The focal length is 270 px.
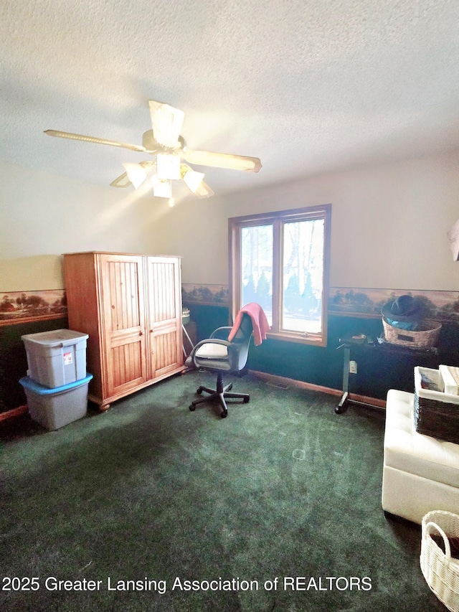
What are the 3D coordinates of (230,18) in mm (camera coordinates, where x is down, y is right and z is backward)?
(-1163, 4, -1086)

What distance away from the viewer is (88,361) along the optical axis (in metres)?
2.88

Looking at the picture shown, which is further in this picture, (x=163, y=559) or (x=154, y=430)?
(x=154, y=430)

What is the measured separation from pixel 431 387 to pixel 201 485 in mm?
1634

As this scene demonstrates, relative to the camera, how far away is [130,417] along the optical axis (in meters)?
2.67

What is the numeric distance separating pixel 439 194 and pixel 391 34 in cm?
175

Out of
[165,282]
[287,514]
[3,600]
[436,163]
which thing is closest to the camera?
[3,600]

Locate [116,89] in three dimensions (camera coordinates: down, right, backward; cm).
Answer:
(-122, -63, -151)

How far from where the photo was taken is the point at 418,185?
251 centimetres

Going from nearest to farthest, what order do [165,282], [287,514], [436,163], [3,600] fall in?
[3,600] → [287,514] → [436,163] → [165,282]

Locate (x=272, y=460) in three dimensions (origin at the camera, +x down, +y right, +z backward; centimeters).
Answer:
(118, 33, -206)

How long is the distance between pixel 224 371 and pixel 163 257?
1.59 m

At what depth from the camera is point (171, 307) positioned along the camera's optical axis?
3500mm

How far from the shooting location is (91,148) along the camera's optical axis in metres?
2.27

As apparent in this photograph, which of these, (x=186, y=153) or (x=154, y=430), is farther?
(x=154, y=430)

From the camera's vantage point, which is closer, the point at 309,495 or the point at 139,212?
the point at 309,495

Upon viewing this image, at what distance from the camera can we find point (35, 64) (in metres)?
1.33

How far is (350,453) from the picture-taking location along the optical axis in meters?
2.13

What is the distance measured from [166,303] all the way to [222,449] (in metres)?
1.88

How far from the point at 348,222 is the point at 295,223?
641 mm

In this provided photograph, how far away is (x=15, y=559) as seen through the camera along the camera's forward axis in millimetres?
1356

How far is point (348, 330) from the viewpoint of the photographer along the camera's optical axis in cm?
297

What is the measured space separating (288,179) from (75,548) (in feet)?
11.6
